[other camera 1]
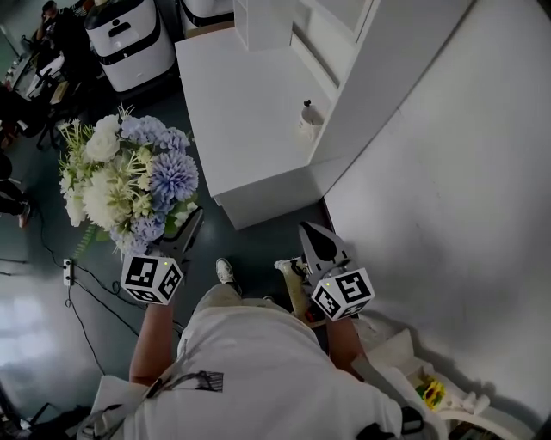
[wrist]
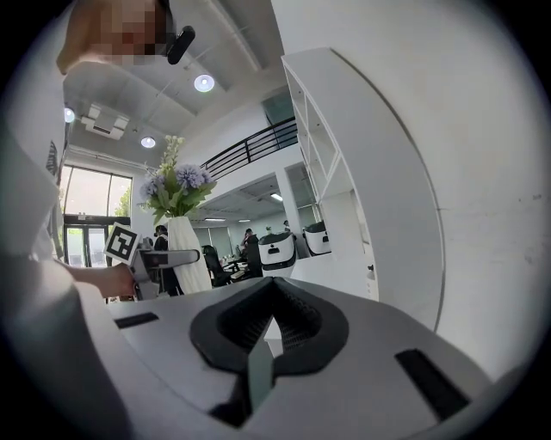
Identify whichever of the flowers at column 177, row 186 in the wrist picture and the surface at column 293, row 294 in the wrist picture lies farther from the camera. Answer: The flowers at column 177, row 186 in the wrist picture.
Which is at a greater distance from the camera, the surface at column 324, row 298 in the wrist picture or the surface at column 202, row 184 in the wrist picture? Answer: The surface at column 202, row 184 in the wrist picture.
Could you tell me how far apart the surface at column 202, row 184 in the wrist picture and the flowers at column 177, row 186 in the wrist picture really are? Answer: Around 5.7 cm.
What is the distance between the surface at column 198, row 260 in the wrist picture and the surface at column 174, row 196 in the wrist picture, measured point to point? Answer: Around 14.5 cm.
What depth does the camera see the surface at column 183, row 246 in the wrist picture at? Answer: Around 22.6 cm.
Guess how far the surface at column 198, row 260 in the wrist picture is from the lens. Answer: Around 22.8 cm.
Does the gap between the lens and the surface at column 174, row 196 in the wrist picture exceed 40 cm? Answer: No.
